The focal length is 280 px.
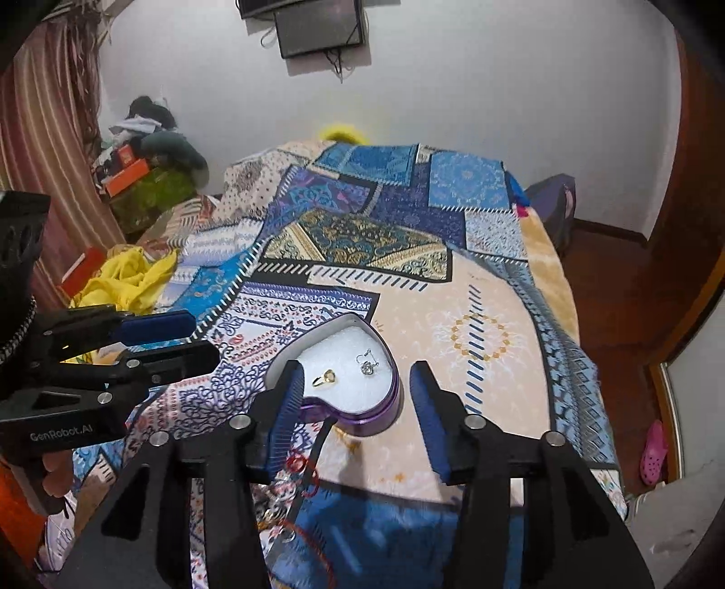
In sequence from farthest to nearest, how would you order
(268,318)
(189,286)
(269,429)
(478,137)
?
(478,137) > (189,286) > (268,318) > (269,429)

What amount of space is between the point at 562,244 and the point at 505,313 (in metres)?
1.213

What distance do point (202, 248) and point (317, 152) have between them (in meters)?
0.396

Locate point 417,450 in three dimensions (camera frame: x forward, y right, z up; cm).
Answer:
(16.4, 4.3, -10.0)

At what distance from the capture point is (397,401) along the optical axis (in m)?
0.182

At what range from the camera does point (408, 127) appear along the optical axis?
1.149 meters

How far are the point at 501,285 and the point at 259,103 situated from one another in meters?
1.488

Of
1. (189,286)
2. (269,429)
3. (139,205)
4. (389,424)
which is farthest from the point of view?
(139,205)

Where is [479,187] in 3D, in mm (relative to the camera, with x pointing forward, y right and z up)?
(561, 290, 259)

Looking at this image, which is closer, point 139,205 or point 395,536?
point 395,536

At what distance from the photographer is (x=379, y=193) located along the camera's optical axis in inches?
24.23

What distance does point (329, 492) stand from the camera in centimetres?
15.2

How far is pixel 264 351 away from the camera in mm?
265

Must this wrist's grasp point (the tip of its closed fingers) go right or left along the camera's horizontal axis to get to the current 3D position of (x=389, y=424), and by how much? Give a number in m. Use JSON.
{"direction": "right", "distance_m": 0.024}

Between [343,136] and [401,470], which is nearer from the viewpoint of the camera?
[401,470]

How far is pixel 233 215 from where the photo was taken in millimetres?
576

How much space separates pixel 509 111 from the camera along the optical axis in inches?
37.21

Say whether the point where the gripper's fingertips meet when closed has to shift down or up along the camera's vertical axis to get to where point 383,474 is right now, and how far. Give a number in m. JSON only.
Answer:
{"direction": "down", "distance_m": 0.076}

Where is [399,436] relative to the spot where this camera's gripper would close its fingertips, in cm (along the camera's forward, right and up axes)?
(4.7, 3.1, -5.8)

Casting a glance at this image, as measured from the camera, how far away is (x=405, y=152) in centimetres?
70.5

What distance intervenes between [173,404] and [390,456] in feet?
0.646

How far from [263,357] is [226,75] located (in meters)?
1.588

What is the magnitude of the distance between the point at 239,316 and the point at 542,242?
1.816 ft

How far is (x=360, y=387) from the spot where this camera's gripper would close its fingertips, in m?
0.069

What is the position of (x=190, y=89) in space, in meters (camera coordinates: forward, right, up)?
(1.075, -0.948, 1.229)

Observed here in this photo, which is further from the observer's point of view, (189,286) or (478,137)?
(478,137)

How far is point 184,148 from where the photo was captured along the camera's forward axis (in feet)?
4.145
